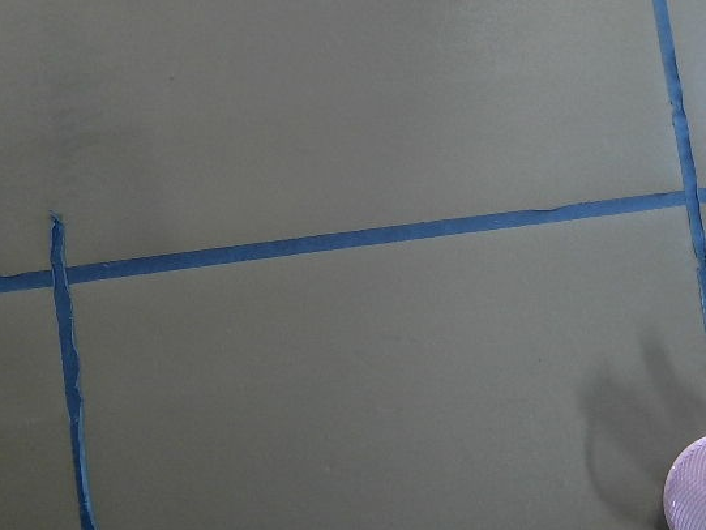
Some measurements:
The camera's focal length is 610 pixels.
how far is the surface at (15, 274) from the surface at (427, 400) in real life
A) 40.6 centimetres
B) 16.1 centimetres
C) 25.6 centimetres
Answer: C
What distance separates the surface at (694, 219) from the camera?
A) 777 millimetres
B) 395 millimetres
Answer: B
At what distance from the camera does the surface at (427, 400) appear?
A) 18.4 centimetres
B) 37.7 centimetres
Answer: B
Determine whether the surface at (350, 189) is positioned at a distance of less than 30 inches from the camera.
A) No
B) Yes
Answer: B
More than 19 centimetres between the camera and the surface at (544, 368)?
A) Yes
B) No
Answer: A
